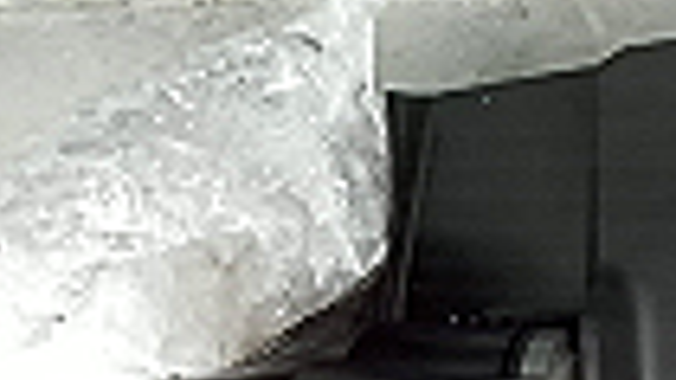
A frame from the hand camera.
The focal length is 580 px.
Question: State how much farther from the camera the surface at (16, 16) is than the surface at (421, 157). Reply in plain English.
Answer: The extra depth of the surface at (16, 16) over the surface at (421, 157) is 1079 mm.

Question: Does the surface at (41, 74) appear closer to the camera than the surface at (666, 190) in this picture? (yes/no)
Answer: No

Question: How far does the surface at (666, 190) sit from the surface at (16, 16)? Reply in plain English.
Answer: The straight-line distance between the surface at (16, 16) and the surface at (666, 190) is 1715 mm.

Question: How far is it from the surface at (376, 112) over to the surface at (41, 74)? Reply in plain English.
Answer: The surface at (376, 112) and the surface at (41, 74) are 1352 mm apart.

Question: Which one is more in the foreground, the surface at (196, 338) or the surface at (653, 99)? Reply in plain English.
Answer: Of the surface at (196, 338) and the surface at (653, 99), the one in front from the camera's view is the surface at (196, 338).

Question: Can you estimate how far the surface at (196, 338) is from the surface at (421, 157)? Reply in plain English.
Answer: The surface at (421, 157) and the surface at (196, 338) are 304 mm apart.

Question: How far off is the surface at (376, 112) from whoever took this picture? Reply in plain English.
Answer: As far as I can tell, the surface at (376, 112) is 390 mm from the camera.

